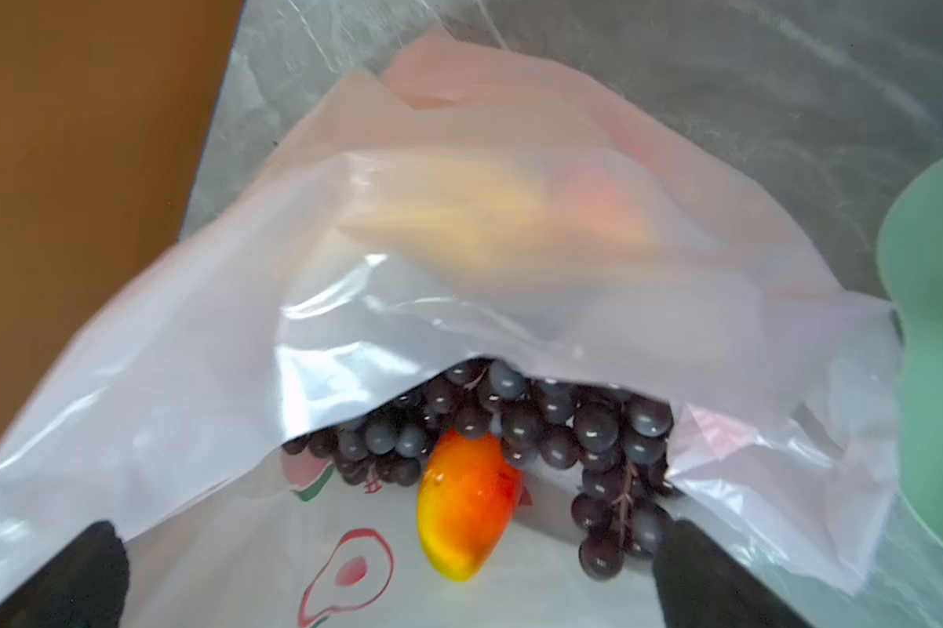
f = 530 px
Sideways direction for the plastic bag at pixel x=476, y=295 to reach alignment with the gripper, in image terms: left.
the plastic bag at pixel x=476, y=295 is the destination; in depth from the camera, the red-orange mango goes closer
On the horizontal axis of the image, the gripper is positioned relative to the red-orange mango on the left.
